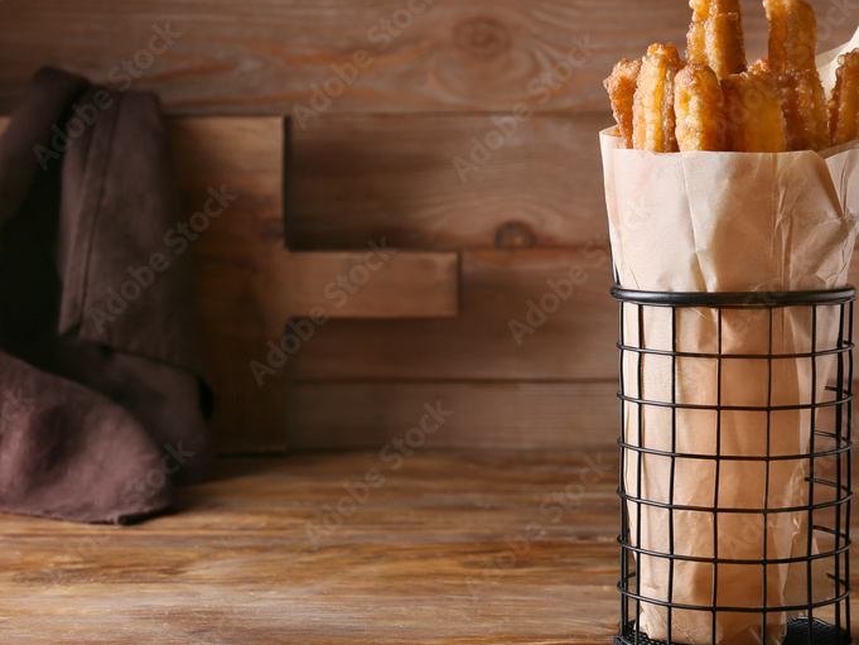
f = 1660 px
The width across the churro at (x=656, y=100) works out to 0.015m.
Looking through the camera, the paper wrapper at (x=732, y=253) is about 0.591m away.
